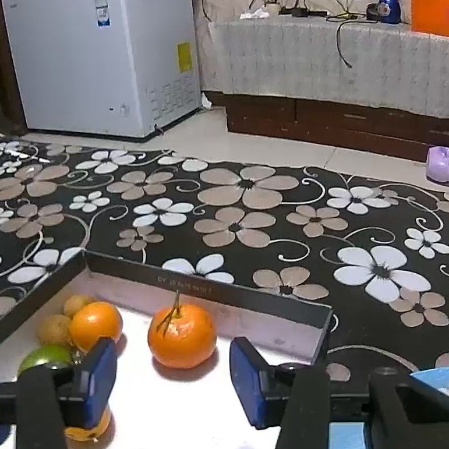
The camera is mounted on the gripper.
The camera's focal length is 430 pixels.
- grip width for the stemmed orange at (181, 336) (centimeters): 4.1
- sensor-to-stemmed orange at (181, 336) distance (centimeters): 23.2
